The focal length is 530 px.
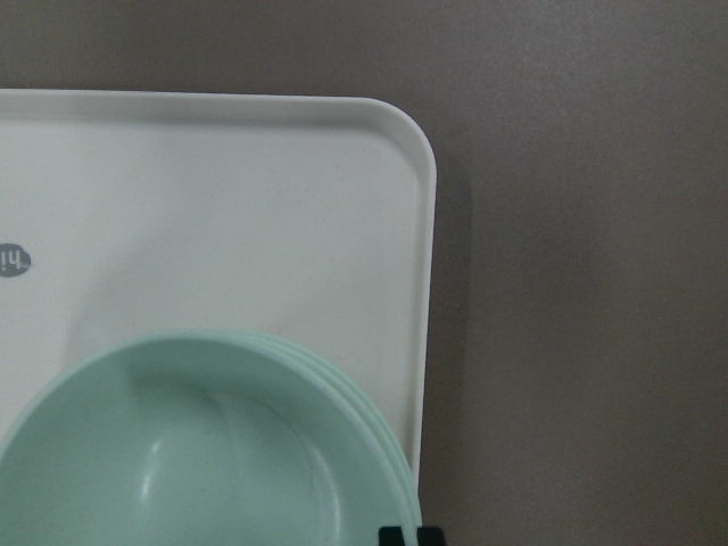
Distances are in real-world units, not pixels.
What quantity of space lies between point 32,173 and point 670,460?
1.039 ft

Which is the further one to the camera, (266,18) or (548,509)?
(266,18)

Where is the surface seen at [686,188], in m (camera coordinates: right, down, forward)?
(0.138, -0.036, 0.225)

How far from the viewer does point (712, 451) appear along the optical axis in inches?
8.57

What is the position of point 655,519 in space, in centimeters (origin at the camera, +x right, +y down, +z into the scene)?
(12.1, 10.3, 21.8)

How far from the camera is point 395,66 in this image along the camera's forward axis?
24.0cm

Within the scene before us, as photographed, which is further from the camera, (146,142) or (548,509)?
(146,142)

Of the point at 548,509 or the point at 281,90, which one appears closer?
the point at 548,509

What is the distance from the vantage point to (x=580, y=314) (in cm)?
22.6

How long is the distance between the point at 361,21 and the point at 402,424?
184mm

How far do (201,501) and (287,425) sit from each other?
0.046 m

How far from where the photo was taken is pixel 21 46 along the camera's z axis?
0.852ft

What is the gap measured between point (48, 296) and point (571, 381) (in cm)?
24.2

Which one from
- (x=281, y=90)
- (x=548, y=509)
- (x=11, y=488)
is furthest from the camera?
(x=281, y=90)

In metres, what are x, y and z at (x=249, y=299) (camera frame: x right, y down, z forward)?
(-0.052, 0.013, 0.239)

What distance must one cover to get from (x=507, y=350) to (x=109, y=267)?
186 millimetres

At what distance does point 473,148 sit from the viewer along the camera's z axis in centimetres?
23.4

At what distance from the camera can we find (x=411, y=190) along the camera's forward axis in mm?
234

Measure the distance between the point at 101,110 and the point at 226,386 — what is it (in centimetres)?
14.5

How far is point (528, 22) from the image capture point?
0.773 ft

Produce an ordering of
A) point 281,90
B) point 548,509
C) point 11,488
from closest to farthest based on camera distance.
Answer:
point 11,488 < point 548,509 < point 281,90

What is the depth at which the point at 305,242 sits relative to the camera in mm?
237

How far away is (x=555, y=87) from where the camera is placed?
23.3cm
